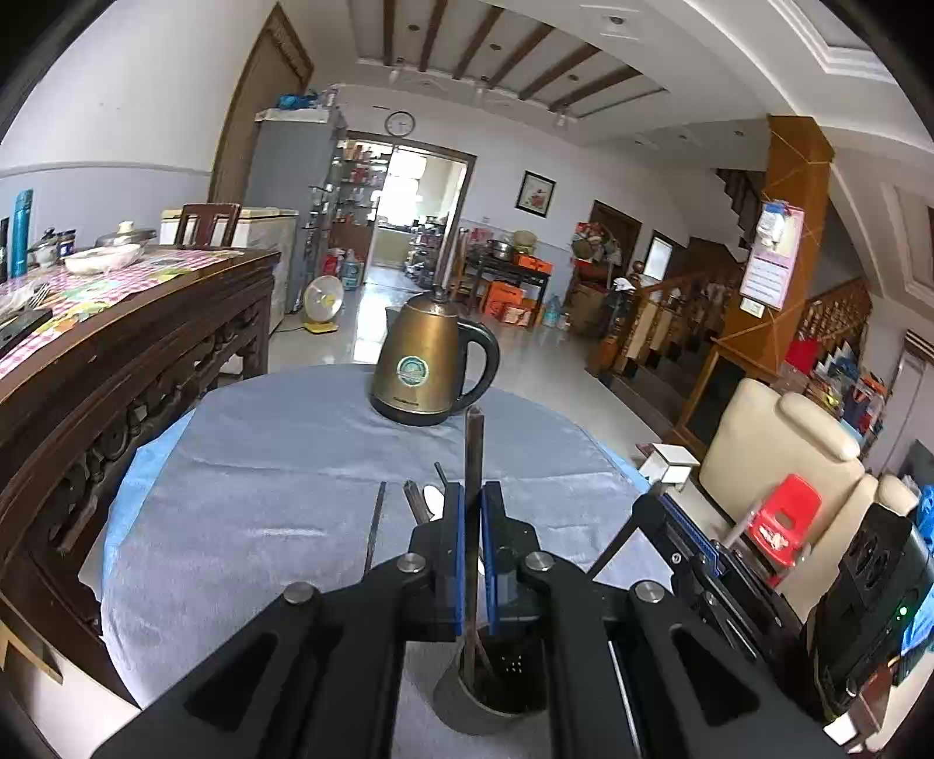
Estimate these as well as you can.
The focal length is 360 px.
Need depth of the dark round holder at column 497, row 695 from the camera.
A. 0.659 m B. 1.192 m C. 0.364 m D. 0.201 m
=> D
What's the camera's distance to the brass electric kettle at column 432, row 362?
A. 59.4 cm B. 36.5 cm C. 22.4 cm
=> A
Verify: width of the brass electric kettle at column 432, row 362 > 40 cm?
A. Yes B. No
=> B
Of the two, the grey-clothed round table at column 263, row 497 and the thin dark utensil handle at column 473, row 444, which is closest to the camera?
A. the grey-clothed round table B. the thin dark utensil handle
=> B
